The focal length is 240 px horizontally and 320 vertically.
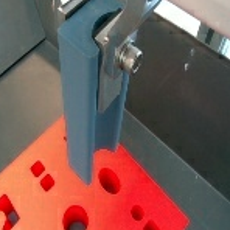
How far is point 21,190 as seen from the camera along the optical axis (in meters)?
0.340

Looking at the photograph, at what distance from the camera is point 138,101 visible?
1.551 feet

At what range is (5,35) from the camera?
518mm

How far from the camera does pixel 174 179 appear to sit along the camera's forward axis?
433 mm

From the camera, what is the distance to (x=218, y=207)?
1.367ft

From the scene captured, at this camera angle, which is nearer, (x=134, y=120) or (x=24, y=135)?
(x=24, y=135)

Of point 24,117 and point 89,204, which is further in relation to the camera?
point 24,117

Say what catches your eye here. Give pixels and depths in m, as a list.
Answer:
- board (52, 199): 0.339 m
- block (86, 106): 0.135 m

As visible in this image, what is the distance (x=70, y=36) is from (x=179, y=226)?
0.940ft

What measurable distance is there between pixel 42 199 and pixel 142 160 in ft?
0.617

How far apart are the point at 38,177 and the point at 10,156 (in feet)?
0.335

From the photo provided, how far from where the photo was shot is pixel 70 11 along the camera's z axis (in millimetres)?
124

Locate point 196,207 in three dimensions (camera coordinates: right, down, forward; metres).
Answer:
(0.131, 0.114, 0.412)

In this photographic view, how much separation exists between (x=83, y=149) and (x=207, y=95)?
27.4 cm

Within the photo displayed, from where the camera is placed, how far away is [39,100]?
1.603 feet

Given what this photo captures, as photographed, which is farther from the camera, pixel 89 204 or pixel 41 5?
pixel 41 5

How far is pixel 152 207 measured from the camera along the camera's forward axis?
0.350 meters

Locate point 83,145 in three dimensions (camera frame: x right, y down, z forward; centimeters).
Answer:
(-2.1, 1.5, 15.8)
